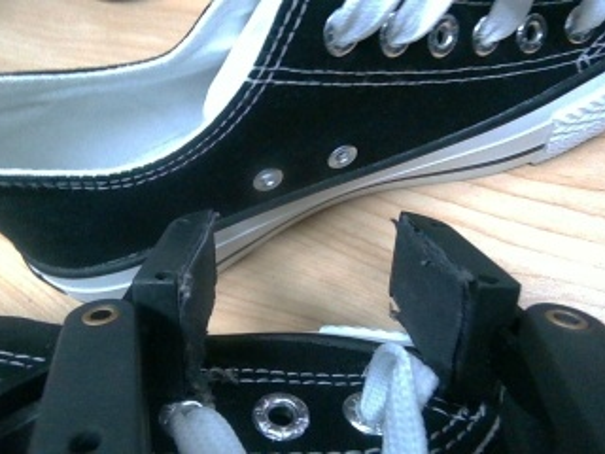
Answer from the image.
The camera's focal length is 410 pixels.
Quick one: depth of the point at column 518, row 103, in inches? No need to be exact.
It's roughly 5 in from the lens.

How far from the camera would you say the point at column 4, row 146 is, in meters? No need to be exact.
0.11 m or so.

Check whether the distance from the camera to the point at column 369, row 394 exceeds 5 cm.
yes

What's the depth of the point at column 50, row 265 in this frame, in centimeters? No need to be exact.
12 cm, roughly.

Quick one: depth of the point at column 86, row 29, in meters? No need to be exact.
The depth is 0.25 m.

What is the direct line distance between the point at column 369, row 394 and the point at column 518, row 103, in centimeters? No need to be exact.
Close to 10 cm.

